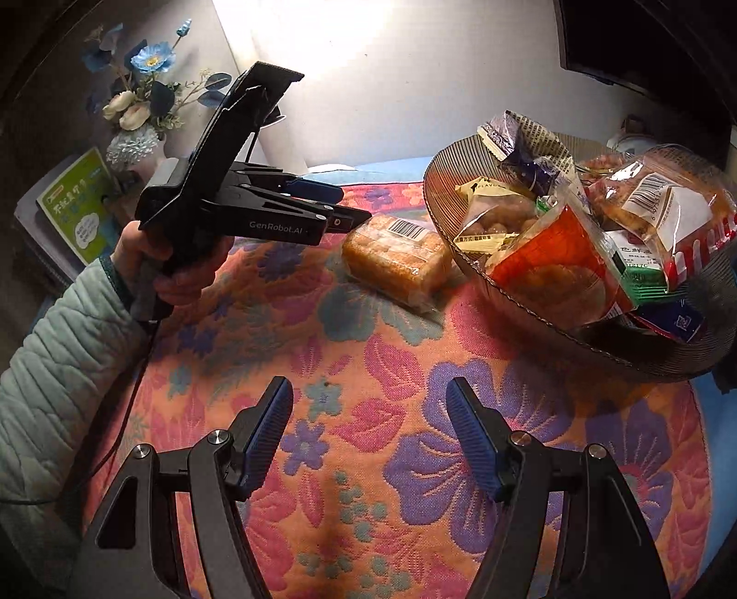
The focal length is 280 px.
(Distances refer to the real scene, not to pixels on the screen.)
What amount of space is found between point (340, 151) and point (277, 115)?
0.117m

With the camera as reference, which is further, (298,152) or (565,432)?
(298,152)

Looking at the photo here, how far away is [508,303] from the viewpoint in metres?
0.107

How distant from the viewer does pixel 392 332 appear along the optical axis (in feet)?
0.629

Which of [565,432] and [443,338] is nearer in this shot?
[565,432]

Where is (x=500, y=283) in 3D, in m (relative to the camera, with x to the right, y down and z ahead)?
(0.067, -0.012, 0.129)

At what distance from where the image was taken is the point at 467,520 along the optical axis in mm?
107

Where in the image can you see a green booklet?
(78,203)

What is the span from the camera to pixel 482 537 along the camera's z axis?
98 millimetres

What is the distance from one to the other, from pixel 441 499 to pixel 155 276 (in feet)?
0.799

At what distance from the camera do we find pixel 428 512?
0.379 ft

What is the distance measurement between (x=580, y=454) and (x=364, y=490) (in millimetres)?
113

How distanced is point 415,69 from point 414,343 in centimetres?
35.1

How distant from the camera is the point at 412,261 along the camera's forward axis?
18.3 centimetres

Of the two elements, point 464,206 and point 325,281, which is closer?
point 464,206

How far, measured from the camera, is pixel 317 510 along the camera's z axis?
12.9cm

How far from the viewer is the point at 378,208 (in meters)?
0.274

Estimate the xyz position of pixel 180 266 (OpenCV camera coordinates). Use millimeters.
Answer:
(-136, -30, 175)
